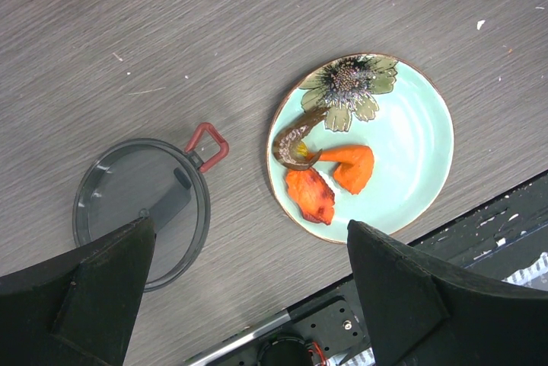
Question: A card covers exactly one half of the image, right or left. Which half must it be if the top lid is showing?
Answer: right

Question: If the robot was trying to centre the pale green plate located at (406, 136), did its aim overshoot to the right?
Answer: no

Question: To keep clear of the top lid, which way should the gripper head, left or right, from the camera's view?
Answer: right

